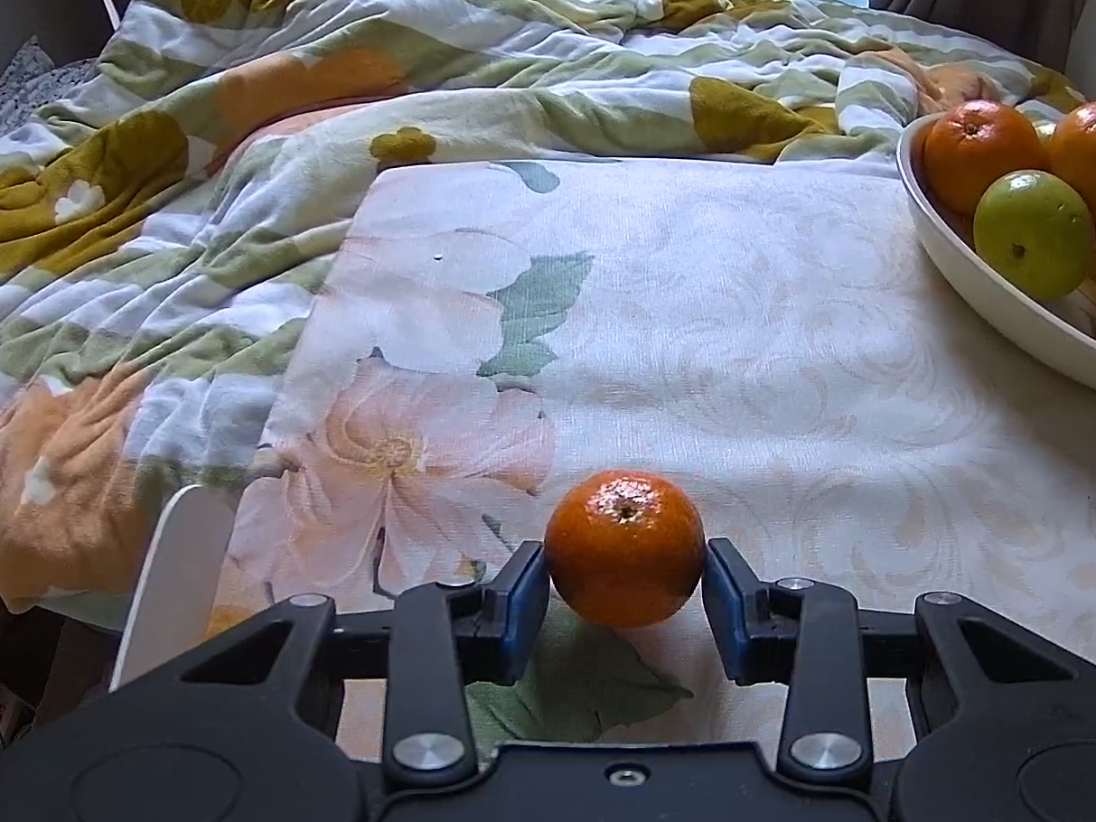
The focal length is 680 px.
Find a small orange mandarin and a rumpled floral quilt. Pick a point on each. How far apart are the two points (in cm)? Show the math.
Small orange mandarin: pixel (624, 545), depth ~ 12.3 cm
Rumpled floral quilt: pixel (174, 154), depth ~ 61.8 cm
Offset across the image ~ 61.9 cm
Depth offset = 61.8 - 12.3 = 49.5 cm
Distance = sqrt(offset across the image**2 + depth offset**2) = sqrt(61.9**2 + 49.5**2) = 79.3 cm
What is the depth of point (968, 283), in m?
0.222
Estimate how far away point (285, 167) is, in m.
0.563
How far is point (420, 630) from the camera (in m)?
0.088
